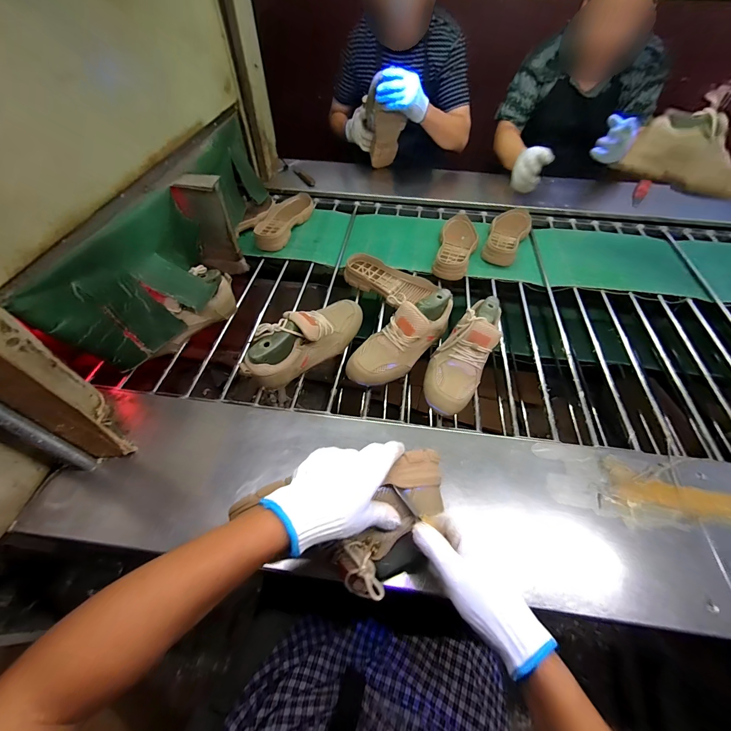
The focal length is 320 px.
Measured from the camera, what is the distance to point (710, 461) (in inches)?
20.31

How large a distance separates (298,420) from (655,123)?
1.080 meters

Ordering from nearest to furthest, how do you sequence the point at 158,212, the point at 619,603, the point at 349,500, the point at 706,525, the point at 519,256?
the point at 349,500 < the point at 619,603 < the point at 706,525 < the point at 158,212 < the point at 519,256

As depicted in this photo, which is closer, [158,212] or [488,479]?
[488,479]

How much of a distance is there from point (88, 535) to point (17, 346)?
270 mm

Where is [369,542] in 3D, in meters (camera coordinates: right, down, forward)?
(0.004, 0.217, 0.394)

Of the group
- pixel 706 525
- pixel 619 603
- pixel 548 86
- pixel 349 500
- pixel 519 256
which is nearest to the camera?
pixel 349 500

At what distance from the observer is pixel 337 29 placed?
1.107 m

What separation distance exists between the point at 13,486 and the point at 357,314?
59.5 centimetres

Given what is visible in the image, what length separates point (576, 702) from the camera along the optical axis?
276mm

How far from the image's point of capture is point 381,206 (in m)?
1.051

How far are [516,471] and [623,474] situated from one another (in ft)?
0.554

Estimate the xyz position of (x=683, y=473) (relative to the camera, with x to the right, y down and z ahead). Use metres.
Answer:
(0.510, 0.173, 0.514)

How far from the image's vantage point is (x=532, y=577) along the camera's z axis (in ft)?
1.388

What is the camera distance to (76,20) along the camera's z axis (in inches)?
18.48

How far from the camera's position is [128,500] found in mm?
484

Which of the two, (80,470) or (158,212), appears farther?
(158,212)

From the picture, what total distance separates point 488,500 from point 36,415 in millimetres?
622

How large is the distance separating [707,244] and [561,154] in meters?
0.582

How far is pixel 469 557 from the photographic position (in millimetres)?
440

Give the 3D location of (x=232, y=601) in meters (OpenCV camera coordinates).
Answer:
(-0.380, 0.675, 0.915)

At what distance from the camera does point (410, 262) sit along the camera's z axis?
884 millimetres

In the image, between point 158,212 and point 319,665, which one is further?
point 158,212
